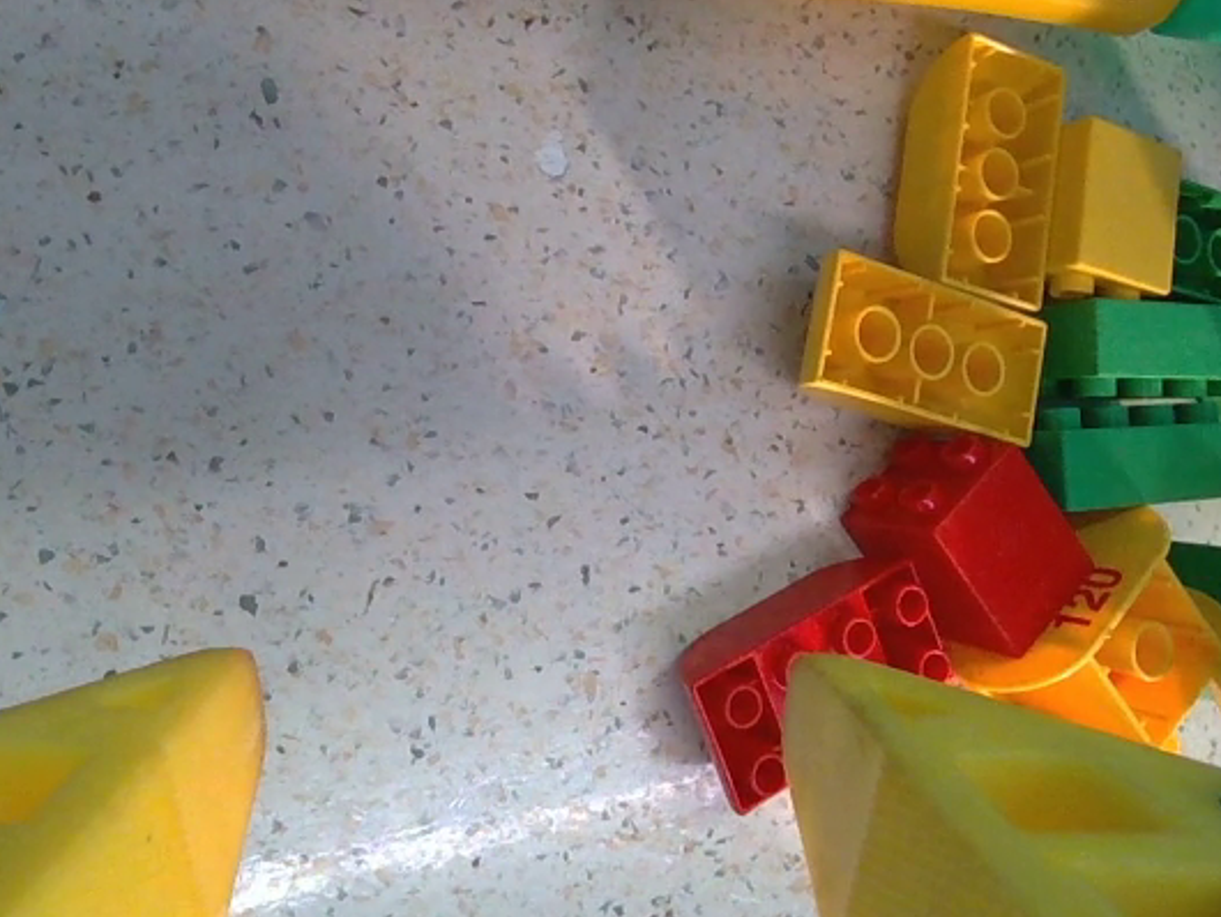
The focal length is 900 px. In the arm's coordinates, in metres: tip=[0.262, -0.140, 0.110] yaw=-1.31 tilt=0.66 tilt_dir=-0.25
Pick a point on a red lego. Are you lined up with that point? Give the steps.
Red lego: pixel (961, 510)
Going straight down, the gripper lands at: (357, 577)
Error right in the image ≈ 0.128 m
Error up in the image ≈ 0.014 m
Image right, in the arm's axes = (cos(yaw), sin(yaw)) = (cos(-1.31), sin(-1.31)) = (0.258, -0.966)
Image up, in the arm's axes = (-sin(yaw), cos(yaw)) = (0.966, 0.258)
Move = error right * image right + error up * image up = 0.128 * (0.258, -0.966) + 0.014 * (0.966, 0.258) = (0.047, -0.120) m
Goal = tip + move = (0.262, -0.140) + (0.047, -0.120) = (0.309, -0.260) m
Distance to move = sqrt(0.047^2 + (-0.120)^2) = 0.129 m
Lined up (within 0.02 m)? 0.129 >= 0.02, so no
